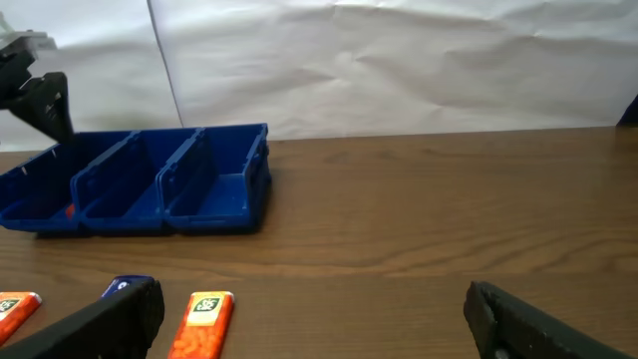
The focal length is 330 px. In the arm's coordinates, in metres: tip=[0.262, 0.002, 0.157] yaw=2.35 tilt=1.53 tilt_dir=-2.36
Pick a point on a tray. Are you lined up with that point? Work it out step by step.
Tray: pixel (214, 194)
Spot straight below the gripper: below the image
Error right in the image ≈ -0.162 m
Error up in the image ≈ 0.310 m
Image right, in the arm's axes = (cos(yaw), sin(yaw)) = (cos(2.35), sin(2.35)) = (-0.703, 0.711)
Image up, in the arm's axes = (-sin(yaw), cos(yaw)) = (-0.711, -0.703)
Move = error right * image right + error up * image up = -0.162 * (-0.703, 0.711) + 0.310 * (-0.711, -0.703) = (-0.107, -0.333) m
Target = tip + move = (0.262, 0.002) + (-0.107, -0.333) = (0.155, -0.331) m
Length of the move = sqrt((-0.107)^2 + (-0.333)^2) = 0.350 m
Lined up (within 0.02 m)? 0.350 >= 0.02, so no
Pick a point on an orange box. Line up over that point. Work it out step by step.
Orange box: pixel (204, 319)
Spot straight below the gripper: below the image
Error right in the image ≈ -0.105 m
Error up in the image ≈ 0.100 m
Image right, in the arm's axes = (cos(yaw), sin(yaw)) = (cos(2.35), sin(2.35)) = (-0.703, 0.711)
Image up, in the arm's axes = (-sin(yaw), cos(yaw)) = (-0.711, -0.703)
Move = error right * image right + error up * image up = -0.105 * (-0.703, 0.711) + 0.100 * (-0.711, -0.703) = (0.003, -0.145) m
Target = tip + move = (0.262, 0.002) + (0.003, -0.145) = (0.265, -0.143) m
Length of the move = sqrt(0.003^2 + (-0.145)^2) = 0.145 m
Lined up already (within 0.02 m)? 0.145 >= 0.02, so no
